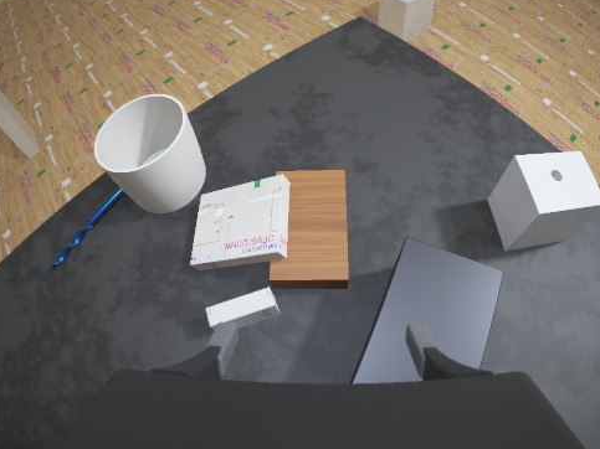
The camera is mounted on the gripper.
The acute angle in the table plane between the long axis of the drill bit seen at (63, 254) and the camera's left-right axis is 51 deg.
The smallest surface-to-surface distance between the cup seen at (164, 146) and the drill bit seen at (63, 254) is 0.8 centimetres.
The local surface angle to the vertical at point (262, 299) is 90 deg.
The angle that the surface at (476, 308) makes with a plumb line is 90 deg.
